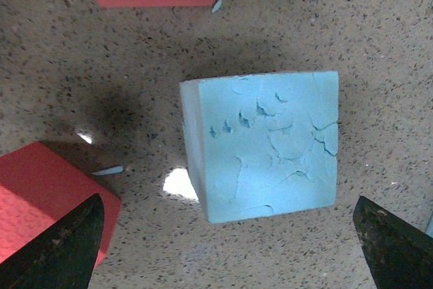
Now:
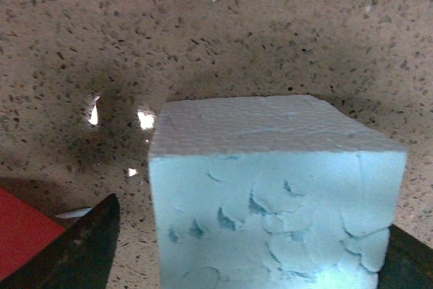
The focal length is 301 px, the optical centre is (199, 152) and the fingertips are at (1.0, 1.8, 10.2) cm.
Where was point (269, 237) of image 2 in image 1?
[269, 133]
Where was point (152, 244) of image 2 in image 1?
[167, 197]
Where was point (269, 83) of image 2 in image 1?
[252, 69]
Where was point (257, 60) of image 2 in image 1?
[242, 52]
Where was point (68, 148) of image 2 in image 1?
[106, 116]
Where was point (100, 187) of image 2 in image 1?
[129, 148]
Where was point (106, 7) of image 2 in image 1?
[140, 15]
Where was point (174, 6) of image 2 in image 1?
[186, 15]
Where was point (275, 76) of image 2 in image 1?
[255, 63]
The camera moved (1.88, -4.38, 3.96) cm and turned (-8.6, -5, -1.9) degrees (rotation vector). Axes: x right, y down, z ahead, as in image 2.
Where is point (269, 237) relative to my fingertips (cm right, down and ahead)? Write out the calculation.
Match in image 1: (269, 133)
Lens distortion: small
With the camera's turn undone = (269, 133) rotated by (8.6, 5, 1.9) degrees = (301, 89)
Shift in y = 89 - 237 = -148 px
Pixels from centre = 89 - 152 = -63 px
Depth = (focal length * move down - pixels from centre * move ahead) / shift = (301 * (-4.38) - (-63) * 3.96) / (-148) = (-1318.38 - (-249.48)) / (-148) = -1068.9 / (-148) = 7.2 cm
Right of the camera = (x - centre x) * depth / focal length = (269 - 199) * 7.2 / 301 = 1.7 cm
Down from the camera = (y - centre y) * depth / focal length = (237 - 152) * 7.2 / 301 = 2.0 cm
Offset = (right, down, depth) - fingertips = (1.7, 2.0, 7.2) - (1.0, 1.8, 10.2) = (0.7, 0.2, -3.0) cm
Between the fingers? maybe
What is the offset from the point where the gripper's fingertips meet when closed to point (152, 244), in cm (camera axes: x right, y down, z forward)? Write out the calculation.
Match in image 1: (167, 197)
Lens distortion: small
With the camera's turn undone = (167, 197) rotated by (8.6, 5, 1.9) degrees = (193, 151)
Shift in y = 151 - 244 = -93 px
Pixels from centre = 151 - 152 = -1 px
Depth = (focal length * move down - pixels from centre * move ahead) / shift = (301 * (-4.38) - (-1) * 3.96) / (-93) = (-1318.38 - (-3.96)) / (-93) = -1314.42 / (-93) = 14.1 cm
Right of the camera = (x - centre x) * depth / focal length = (152 - 199) * 14.1 / 301 = -2.2 cm
Down from the camera = (y - centre y) * depth / focal length = (244 - 152) * 14.1 / 301 = 4.3 cm
Offset = (right, down, depth) - fingertips = (-2.2, 4.3, 14.1) - (1.0, 1.8, 10.2) = (-3.2, 2.5, 3.9) cm
Between the fingers? no
